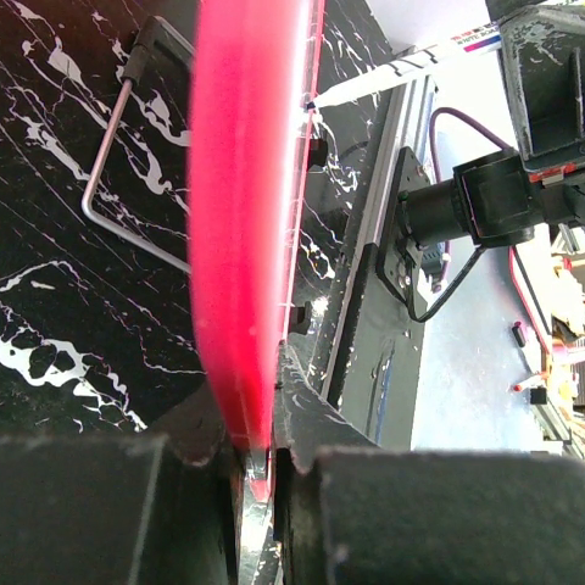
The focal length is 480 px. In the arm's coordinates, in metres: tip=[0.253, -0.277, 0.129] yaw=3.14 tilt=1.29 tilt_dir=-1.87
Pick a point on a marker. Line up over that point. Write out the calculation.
Marker: at (483, 39)
Spot straight below the gripper: (78, 387)
Error right in the image ≈ 0.062 m
Error up in the image ≈ 0.129 m
Image right, in the arm's axes = (cos(yaw), sin(yaw)) = (cos(3.14), sin(3.14)) = (-1.000, 0.002)
Image up, in the arm's axes = (-sin(yaw), cos(yaw)) = (-0.002, -1.000)
Move = error right × image right + error up × image up = 0.062 × (-1.000, 0.002) + 0.129 × (-0.002, -1.000) = (-0.062, -0.129) m
Goal = tip + move = (0.253, -0.277) + (-0.062, -0.129) = (0.191, -0.406) m
Length of the move = √((-0.062)² + (-0.129)²) = 0.143 m
Lined up already (within 0.02 m)? 0.143 ≥ 0.02, so no
